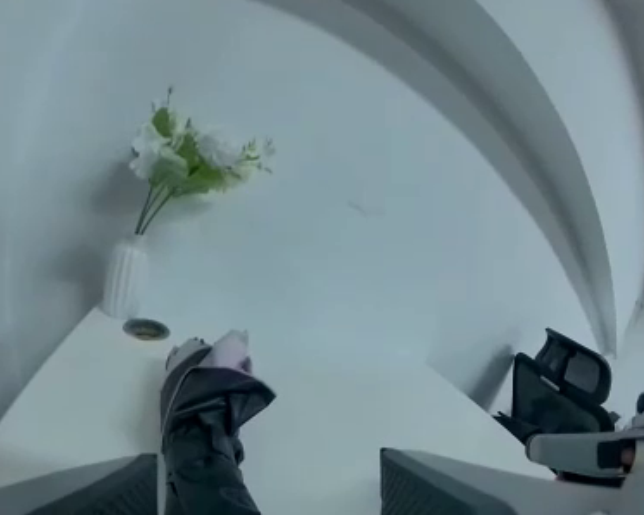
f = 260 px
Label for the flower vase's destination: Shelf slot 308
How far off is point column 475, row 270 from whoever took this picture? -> 70.8 cm
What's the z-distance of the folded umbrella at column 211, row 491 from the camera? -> 8.4 cm
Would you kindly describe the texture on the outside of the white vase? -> Vertical ridges
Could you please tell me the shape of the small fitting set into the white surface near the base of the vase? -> The small fitting is round.
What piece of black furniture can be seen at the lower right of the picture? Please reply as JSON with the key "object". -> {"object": "chair"}
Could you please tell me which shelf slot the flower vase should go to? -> The flower vase should go to shelf slot 308.
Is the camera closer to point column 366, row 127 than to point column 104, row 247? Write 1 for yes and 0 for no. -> 0
